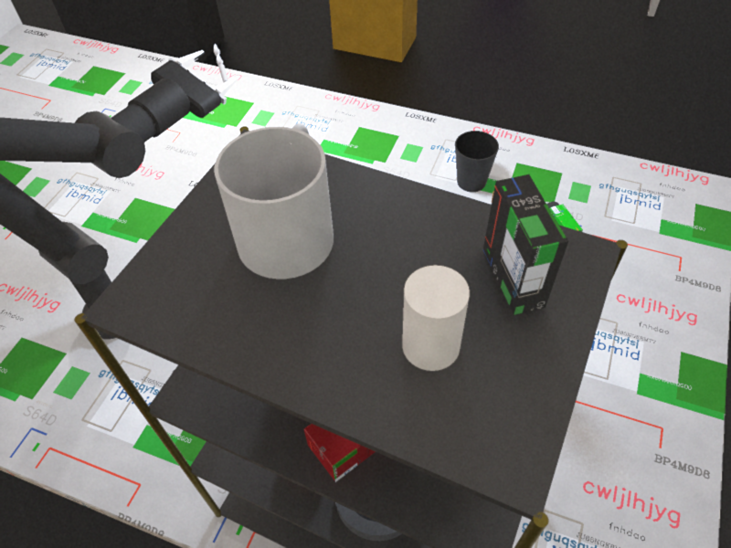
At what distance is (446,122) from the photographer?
4.885ft

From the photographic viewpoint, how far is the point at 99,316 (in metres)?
0.531

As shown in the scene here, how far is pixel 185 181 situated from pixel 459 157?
0.595m

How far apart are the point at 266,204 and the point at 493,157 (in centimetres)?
88.5

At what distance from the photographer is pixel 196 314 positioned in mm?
529

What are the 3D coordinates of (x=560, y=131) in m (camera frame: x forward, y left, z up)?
(2.687, -0.824, 0.604)

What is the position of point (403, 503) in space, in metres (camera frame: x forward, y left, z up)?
(0.606, -0.036, -0.219)

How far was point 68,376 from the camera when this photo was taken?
1.112m

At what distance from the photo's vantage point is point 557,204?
1313mm

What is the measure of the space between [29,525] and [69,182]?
3.317ft

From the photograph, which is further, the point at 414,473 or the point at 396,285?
the point at 414,473

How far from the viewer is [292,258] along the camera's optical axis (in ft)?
1.735

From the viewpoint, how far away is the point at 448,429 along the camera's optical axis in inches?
18.19

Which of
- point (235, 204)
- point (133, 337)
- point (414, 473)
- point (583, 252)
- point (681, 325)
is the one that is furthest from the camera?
point (681, 325)

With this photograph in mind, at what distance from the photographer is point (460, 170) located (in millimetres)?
1313

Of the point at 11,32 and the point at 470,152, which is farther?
the point at 11,32

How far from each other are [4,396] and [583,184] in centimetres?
118.5
